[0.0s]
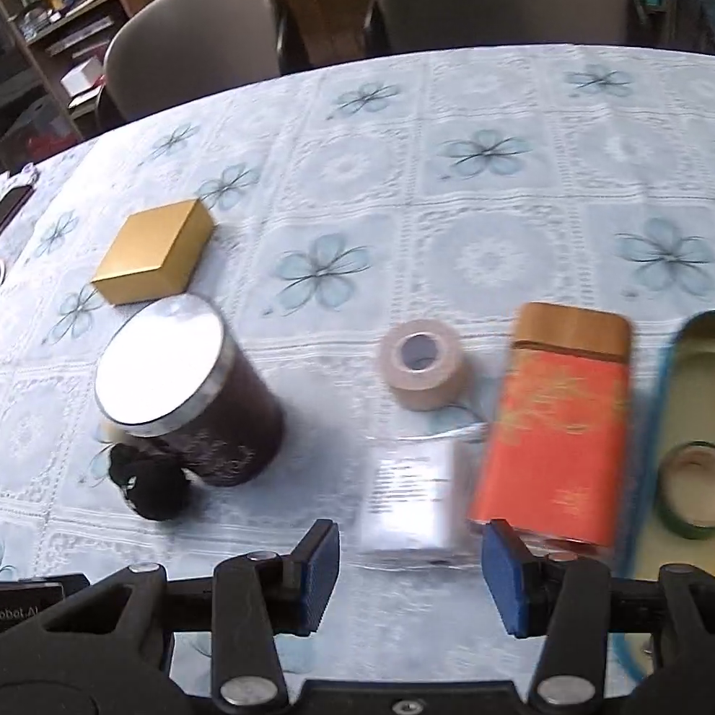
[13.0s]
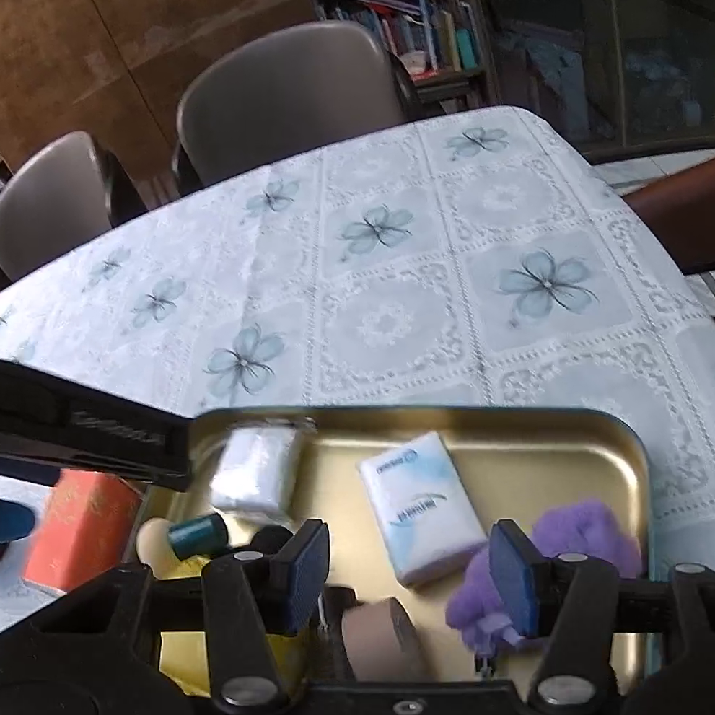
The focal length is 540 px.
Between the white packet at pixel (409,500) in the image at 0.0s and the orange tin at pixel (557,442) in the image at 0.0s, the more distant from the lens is the white packet.
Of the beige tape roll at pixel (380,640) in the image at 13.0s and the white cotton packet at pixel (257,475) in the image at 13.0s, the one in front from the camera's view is the beige tape roll.
